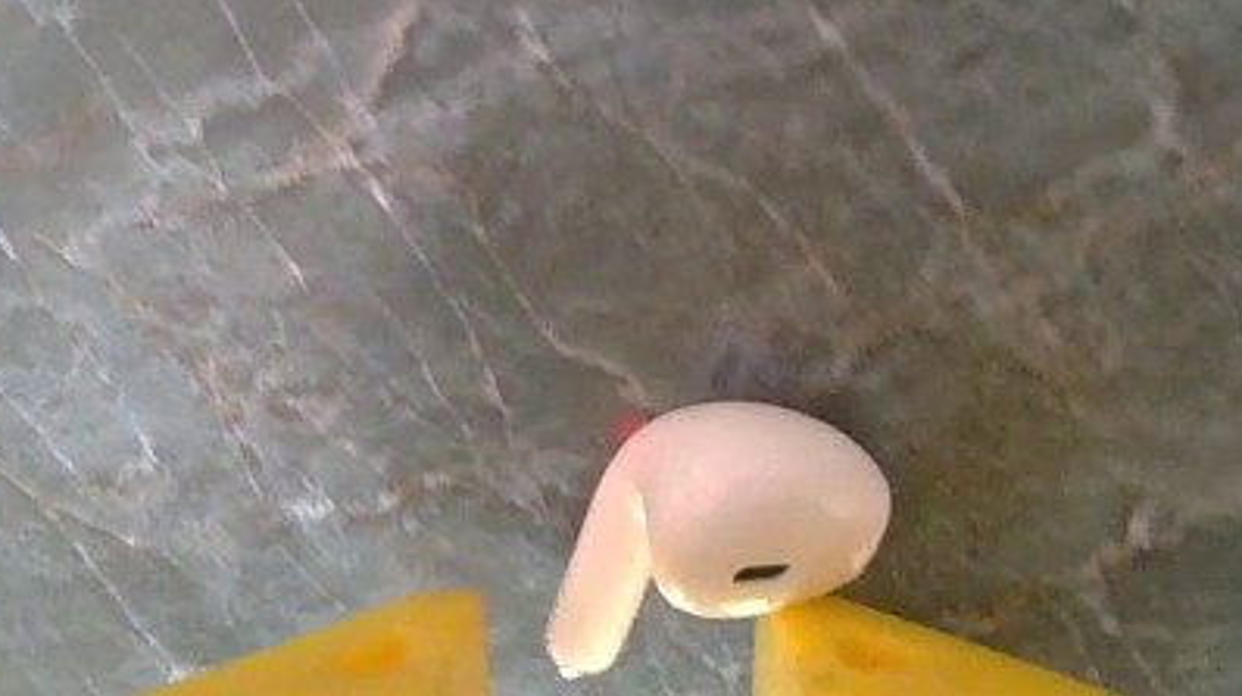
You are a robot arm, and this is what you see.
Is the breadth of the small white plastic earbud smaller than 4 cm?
yep

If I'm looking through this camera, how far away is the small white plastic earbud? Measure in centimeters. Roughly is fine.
8 cm

